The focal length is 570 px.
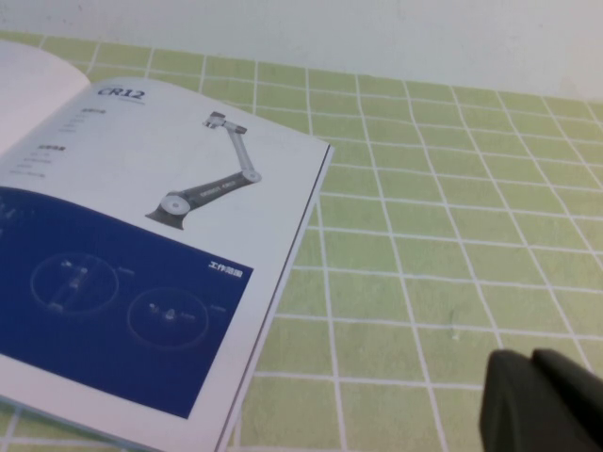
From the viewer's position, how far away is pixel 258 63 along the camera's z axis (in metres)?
0.533

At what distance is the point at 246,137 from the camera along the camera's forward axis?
1.412 feet

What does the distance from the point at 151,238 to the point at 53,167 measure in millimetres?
90

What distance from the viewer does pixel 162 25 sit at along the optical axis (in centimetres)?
52.5

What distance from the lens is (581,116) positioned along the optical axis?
566 mm

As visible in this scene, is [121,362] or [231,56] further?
[231,56]

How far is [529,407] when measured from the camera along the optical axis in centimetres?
9.1

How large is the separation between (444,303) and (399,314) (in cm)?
3.3

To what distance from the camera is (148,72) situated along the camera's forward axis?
1.605 ft

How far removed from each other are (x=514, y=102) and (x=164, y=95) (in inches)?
13.28

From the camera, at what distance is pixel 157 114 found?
0.429m

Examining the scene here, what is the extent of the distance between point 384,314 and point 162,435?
0.143 meters

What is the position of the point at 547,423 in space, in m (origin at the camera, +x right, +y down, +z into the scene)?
(0.037, 0.028, 0.086)

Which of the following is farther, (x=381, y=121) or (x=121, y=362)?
(x=381, y=121)

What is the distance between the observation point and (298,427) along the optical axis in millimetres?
273

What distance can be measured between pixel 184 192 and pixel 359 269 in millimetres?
122

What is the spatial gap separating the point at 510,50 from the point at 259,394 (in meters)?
0.430

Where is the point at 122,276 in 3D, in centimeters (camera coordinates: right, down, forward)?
(-9.4, 2.0, 30.4)

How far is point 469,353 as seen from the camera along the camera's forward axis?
0.324 metres

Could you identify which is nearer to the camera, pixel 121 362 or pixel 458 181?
pixel 121 362

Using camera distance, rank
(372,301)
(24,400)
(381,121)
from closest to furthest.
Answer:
(24,400)
(372,301)
(381,121)

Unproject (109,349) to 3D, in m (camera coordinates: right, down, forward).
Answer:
(-0.090, 0.053, 0.272)

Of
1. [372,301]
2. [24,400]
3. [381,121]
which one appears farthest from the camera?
[381,121]
